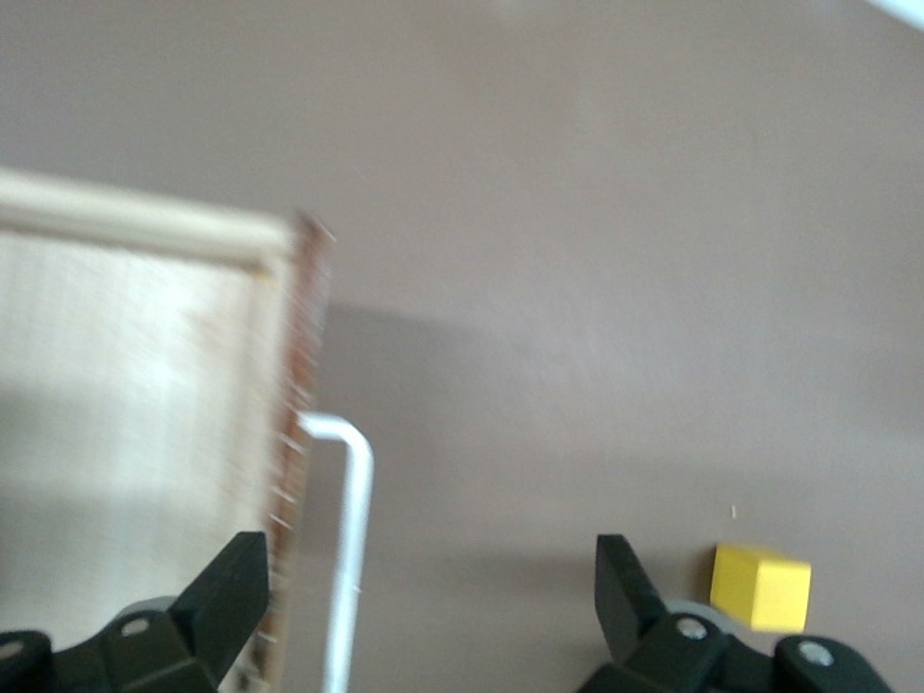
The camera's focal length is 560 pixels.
(1) Where do I need to move, side to side and up and down, to be pointing at the block (centimetres)? A rough figure will do.
Solution: 23 cm to the right, then 14 cm down.
(2) How much farther forward along the approach axis is the block than the fingertips (centimetres)? A rough figure will do.
Solution: 25 cm.
